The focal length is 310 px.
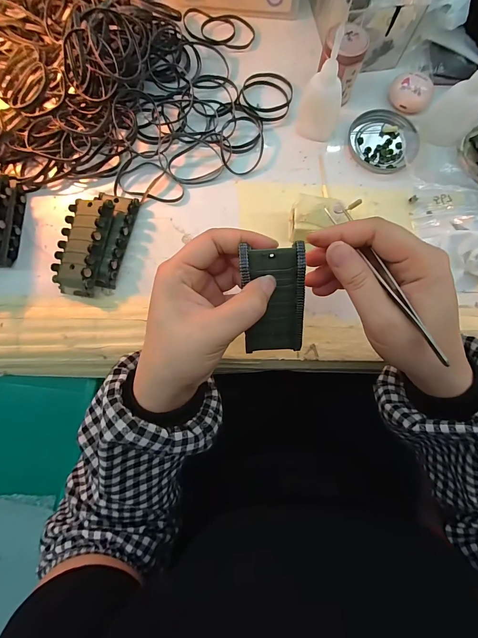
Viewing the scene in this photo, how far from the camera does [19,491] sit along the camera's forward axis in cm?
51.2

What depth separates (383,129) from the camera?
0.340m

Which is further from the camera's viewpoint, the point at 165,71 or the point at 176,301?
the point at 165,71

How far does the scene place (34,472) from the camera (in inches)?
20.48

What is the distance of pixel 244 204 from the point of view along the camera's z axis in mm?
329

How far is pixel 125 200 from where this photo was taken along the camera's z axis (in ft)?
1.058

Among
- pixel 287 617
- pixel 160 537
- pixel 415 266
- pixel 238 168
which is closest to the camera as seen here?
pixel 415 266

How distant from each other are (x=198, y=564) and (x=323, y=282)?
1.227ft

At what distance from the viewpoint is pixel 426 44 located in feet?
1.125

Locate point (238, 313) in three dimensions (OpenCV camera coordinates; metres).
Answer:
(0.000, -0.005, 0.186)

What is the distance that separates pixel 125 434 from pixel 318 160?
1.084 feet

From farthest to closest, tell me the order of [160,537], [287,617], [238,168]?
[287,617], [238,168], [160,537]

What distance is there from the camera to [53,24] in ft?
1.142

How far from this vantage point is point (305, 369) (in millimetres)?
311

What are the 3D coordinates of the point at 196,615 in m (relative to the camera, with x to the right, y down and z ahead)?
(-0.046, 0.325, 0.367)

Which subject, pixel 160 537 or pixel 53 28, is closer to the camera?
pixel 160 537

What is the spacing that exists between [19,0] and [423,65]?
0.498 meters

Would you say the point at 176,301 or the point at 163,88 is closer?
the point at 176,301

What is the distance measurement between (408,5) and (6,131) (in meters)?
0.444

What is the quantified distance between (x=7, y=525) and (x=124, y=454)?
0.441 meters

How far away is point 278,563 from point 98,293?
15.39 inches

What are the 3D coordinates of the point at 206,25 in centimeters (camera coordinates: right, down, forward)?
(-4.1, -38.0, 36.7)

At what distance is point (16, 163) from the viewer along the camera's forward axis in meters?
0.337
